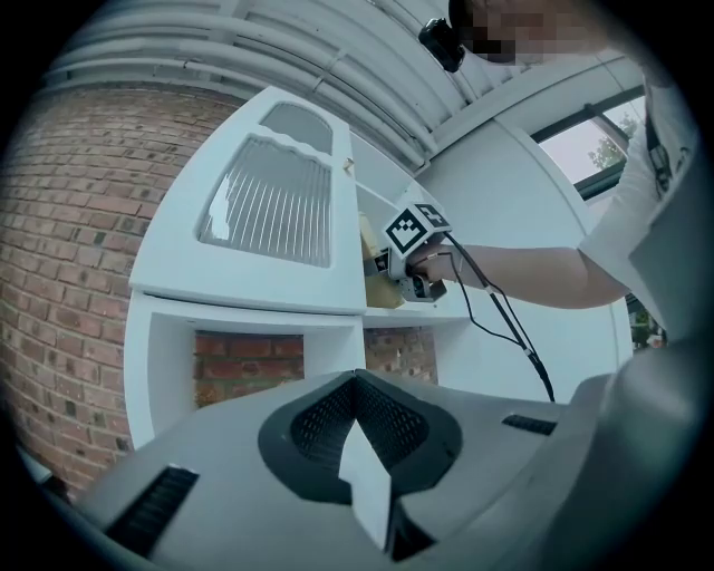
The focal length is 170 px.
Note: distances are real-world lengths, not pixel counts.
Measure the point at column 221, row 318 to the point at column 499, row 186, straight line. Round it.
1.55 meters.
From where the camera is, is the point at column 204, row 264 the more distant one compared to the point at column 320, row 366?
No.
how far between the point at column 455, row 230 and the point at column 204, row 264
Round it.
1.39 meters.
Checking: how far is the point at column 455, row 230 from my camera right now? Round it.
1.12 meters.
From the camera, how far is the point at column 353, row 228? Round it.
0.30 meters.
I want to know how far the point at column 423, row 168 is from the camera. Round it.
1.22 meters.
